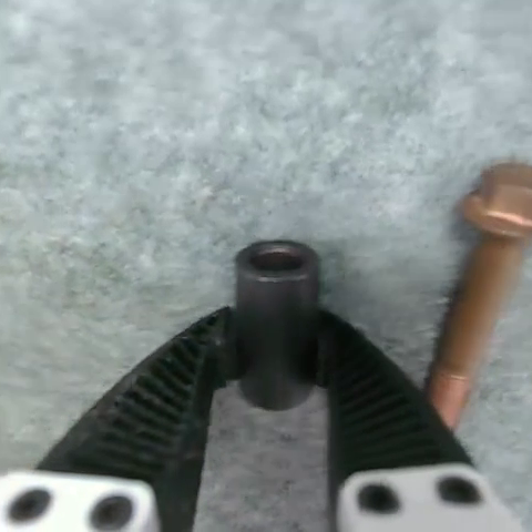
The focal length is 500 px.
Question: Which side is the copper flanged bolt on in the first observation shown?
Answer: Right

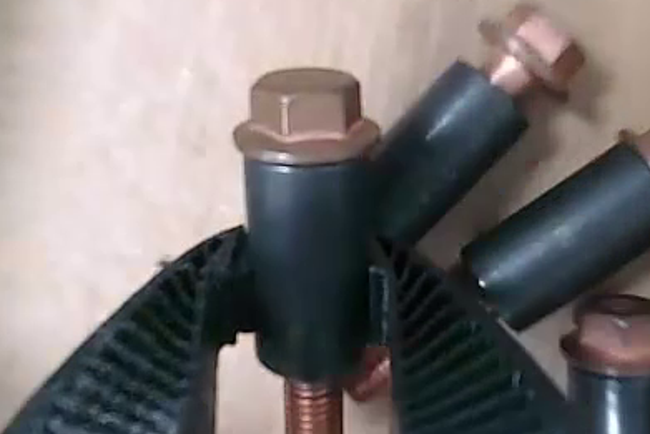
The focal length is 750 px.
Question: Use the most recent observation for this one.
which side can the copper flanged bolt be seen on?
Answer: Right

